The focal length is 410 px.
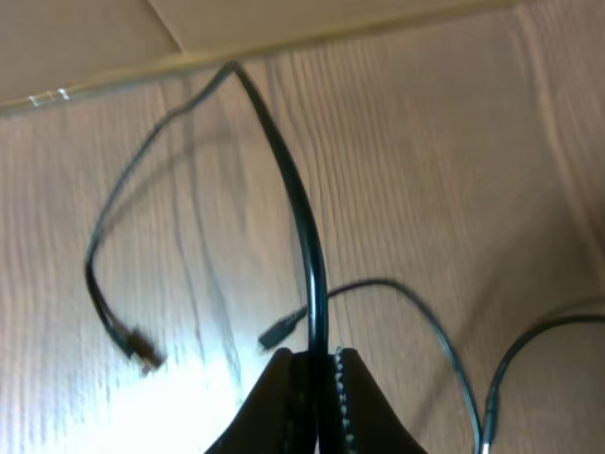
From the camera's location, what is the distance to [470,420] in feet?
0.817

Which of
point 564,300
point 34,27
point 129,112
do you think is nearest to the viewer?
point 564,300

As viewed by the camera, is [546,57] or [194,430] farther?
[546,57]

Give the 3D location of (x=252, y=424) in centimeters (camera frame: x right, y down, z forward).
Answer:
(-0.8, 3.0, 6.2)

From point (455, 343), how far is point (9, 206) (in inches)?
13.61

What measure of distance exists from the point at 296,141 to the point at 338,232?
0.076 metres

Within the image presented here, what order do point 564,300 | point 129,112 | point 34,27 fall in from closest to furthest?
point 564,300 < point 34,27 < point 129,112

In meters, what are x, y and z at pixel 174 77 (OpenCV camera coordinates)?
(-0.102, -0.120, 0.331)

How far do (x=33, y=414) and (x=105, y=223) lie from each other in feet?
0.456

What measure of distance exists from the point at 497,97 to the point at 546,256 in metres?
0.119

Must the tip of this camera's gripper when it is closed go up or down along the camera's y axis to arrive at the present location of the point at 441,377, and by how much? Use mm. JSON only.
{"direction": "down", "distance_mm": 62}

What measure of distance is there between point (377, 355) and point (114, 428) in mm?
183

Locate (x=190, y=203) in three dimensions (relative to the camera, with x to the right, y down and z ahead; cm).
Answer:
(-8.2, -1.7, 30.6)

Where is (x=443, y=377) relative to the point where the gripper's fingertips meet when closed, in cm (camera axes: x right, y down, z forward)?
(8.7, 6.2, 16.1)

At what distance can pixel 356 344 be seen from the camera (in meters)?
0.268

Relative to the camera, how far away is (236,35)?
312 mm

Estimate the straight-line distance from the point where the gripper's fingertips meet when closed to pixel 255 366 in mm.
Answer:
191

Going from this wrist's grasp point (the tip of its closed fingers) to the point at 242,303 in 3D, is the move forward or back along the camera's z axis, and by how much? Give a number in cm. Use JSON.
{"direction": "forward", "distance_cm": 18.9}

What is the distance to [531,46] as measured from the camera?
0.298 m

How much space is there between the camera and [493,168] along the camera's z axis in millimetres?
282

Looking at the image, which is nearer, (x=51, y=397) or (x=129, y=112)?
(x=51, y=397)

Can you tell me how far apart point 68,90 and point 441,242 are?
1.042 feet

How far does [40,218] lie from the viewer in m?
0.319

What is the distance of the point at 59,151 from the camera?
0.330m

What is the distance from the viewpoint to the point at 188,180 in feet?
1.017

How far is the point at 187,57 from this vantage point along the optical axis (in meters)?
0.324

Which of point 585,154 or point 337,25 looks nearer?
point 585,154
